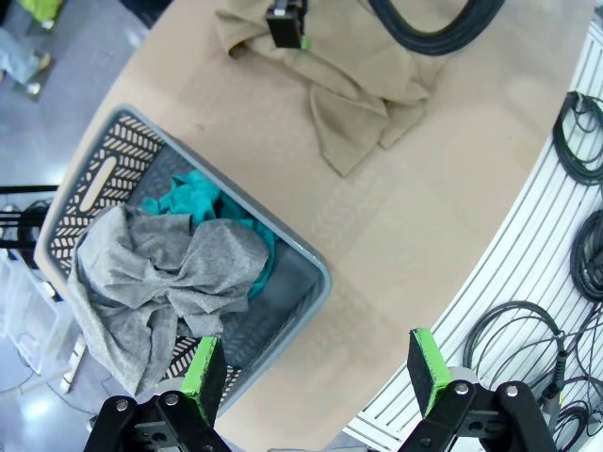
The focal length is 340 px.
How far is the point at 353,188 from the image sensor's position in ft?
1.376

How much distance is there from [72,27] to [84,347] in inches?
71.39

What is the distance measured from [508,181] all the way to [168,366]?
0.474 meters

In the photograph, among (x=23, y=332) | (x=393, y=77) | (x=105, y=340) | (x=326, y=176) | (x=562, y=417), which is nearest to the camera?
(x=105, y=340)

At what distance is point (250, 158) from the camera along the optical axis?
1.429 ft

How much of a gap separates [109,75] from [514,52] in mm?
1716

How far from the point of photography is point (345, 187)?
16.57 inches

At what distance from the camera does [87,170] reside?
0.343 m

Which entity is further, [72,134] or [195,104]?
[72,134]

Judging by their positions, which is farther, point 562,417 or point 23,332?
point 23,332

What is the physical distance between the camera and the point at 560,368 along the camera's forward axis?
0.427m

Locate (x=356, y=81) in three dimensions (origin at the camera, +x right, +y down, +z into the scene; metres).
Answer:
(0.063, -0.168, 0.363)

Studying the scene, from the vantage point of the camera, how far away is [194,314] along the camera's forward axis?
327mm

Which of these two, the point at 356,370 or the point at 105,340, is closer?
the point at 105,340

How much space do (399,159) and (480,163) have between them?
11.1cm

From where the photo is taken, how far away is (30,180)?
1.504 meters

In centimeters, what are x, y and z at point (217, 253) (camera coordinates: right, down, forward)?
(-8.3, 2.5, 33.0)

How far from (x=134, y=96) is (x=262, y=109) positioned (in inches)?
8.33

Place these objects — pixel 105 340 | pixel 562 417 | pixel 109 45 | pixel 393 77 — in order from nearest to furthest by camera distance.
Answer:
pixel 105 340
pixel 393 77
pixel 562 417
pixel 109 45

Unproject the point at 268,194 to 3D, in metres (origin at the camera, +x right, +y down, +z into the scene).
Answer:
(-0.043, -0.044, 0.434)

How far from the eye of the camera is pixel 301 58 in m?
0.376

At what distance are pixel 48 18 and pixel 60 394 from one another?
2301 millimetres

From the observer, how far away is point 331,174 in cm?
42.3
